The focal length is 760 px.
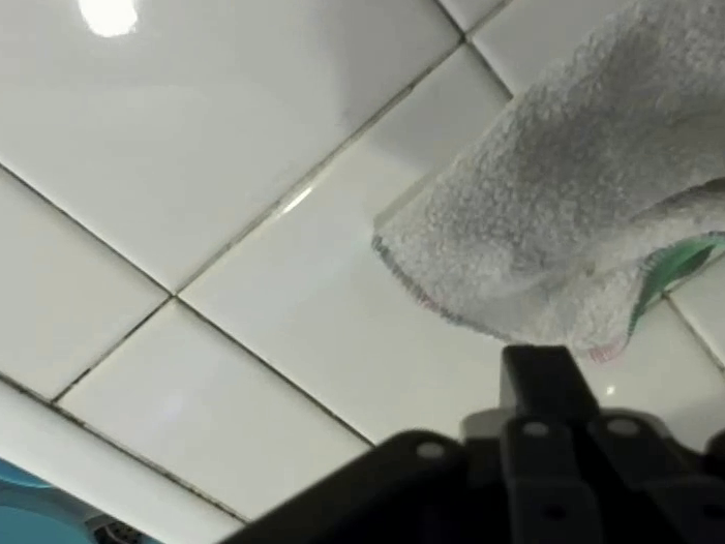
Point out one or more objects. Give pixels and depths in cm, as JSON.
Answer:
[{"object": "rumpled gray cloth", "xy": [700, 122], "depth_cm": 20.3}]

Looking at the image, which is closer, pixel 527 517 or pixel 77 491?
pixel 527 517

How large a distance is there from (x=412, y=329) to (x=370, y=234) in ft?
0.13

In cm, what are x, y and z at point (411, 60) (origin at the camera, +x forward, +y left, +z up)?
(19.9, -1.3, 5.5)

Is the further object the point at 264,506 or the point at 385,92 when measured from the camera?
the point at 264,506

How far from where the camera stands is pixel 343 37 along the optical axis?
0.639ft

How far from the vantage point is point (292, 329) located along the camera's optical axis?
0.24 m

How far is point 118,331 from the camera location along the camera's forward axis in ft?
0.77

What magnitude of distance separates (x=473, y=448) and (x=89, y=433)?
16.6 centimetres

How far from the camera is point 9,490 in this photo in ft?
1.63

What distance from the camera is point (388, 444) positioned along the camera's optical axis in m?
0.12

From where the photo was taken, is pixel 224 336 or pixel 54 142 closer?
pixel 54 142

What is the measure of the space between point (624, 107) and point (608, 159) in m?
0.01

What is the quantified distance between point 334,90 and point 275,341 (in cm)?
8.3

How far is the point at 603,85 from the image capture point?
0.20 m

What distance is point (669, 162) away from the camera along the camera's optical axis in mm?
198

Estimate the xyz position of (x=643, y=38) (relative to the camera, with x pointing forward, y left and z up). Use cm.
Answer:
(19.3, -7.2, 6.0)

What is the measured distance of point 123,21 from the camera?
0.619 ft
